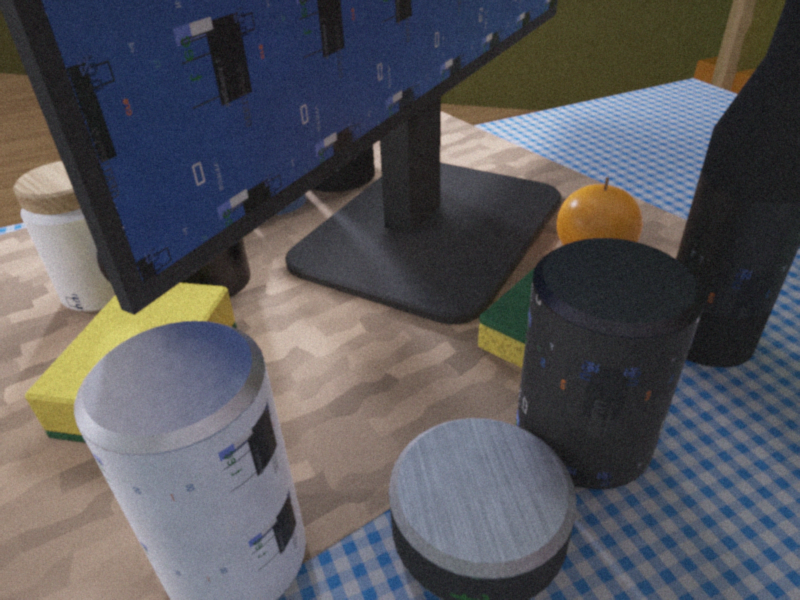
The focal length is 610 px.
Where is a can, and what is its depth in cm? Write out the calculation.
Position in the image: (197, 459)
Opposite edges: (111, 487), (284, 447)
Apparent span = sqrt((284 - 111)^2 + (487 - 447)^2) = 178 px
Actual span: about 6.2 cm
Distance = focal length * actual span / apparent span = 610 * 6.2 / 178 = 21.2 cm
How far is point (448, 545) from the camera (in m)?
0.254
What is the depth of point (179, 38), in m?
0.239
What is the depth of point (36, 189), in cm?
39.4
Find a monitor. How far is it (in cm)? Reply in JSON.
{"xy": [269, 125], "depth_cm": 29.8}
